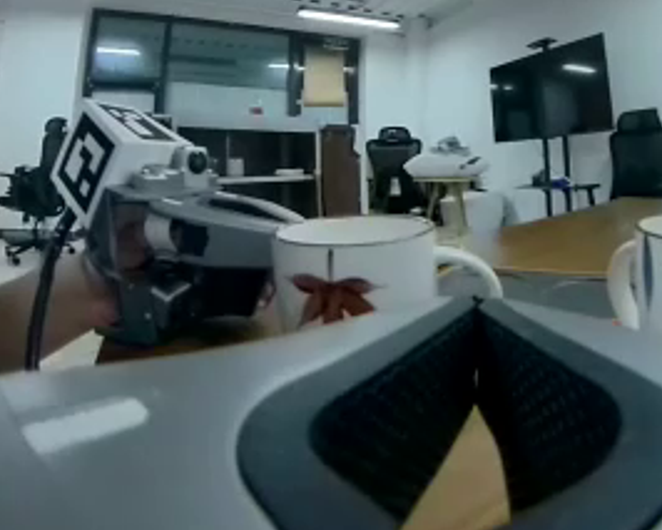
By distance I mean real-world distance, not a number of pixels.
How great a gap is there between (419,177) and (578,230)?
7.908 feet

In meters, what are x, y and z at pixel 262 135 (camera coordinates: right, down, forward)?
(-0.440, -0.742, 2.273)

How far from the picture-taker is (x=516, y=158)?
10.564 ft

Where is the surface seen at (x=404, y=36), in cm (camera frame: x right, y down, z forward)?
(82.7, -303.2, 439.2)

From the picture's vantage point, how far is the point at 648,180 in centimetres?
180.9

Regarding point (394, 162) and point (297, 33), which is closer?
point (394, 162)

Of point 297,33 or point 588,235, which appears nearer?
point 588,235

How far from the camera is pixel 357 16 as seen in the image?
3.724 metres

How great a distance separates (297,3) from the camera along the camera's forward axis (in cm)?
424.8

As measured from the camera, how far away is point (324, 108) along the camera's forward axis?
15.867 feet

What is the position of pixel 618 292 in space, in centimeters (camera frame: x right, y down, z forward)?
(15.0, 2.7, 17.3)

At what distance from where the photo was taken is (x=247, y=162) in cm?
229.3

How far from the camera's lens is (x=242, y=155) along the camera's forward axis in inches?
89.50

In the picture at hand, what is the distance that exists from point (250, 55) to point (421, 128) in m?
2.514

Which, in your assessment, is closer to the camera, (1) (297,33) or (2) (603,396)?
(2) (603,396)

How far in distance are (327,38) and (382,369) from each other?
5.342 metres

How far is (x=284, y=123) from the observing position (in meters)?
2.091

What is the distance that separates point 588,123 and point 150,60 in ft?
16.700

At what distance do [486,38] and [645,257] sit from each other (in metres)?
4.227

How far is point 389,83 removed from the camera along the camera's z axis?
458.6cm

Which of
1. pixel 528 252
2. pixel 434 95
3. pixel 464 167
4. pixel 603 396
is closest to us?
pixel 603 396

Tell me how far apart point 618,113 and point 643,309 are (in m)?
2.981

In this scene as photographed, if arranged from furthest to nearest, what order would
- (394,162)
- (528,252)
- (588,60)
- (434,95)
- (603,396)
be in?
1. (434,95)
2. (394,162)
3. (588,60)
4. (528,252)
5. (603,396)
